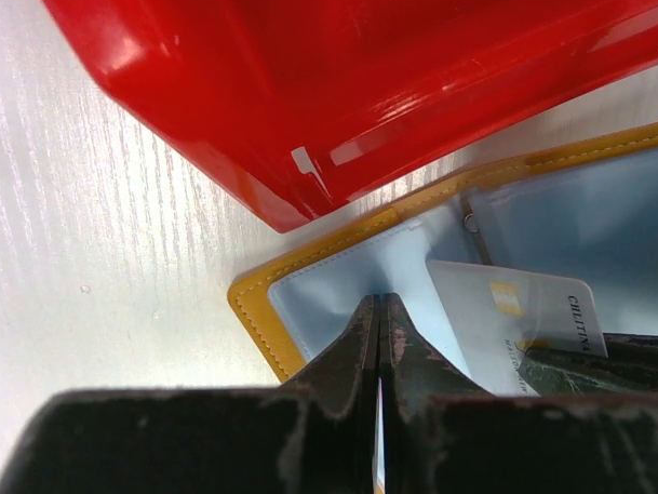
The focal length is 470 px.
The range from the camera to the surface at 282,253 is 0.147 metres.
From the surface at 282,253 to the surface at 388,263 it is 0.033 metres.
The surface at 388,263 lies at roughly 0.147 metres from the camera.
Measured from the camera, the surface at 62,277 is 0.145 metres away.
Along the camera's viewing axis, the surface at 52,197 is 0.136 metres out.
Seen from the camera, the surface at 244,239 lies at a depth of 0.144 metres.
